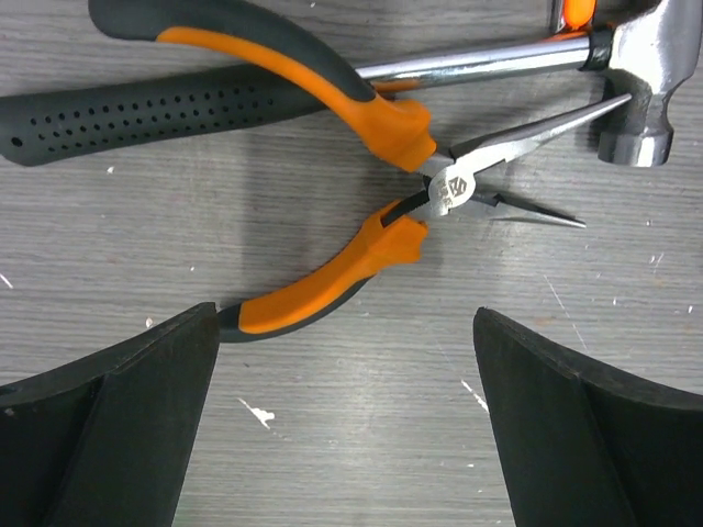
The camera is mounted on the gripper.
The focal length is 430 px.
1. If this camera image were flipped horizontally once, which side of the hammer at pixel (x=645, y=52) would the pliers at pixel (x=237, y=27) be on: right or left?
right
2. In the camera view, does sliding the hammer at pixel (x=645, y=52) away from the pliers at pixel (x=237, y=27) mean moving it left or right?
right
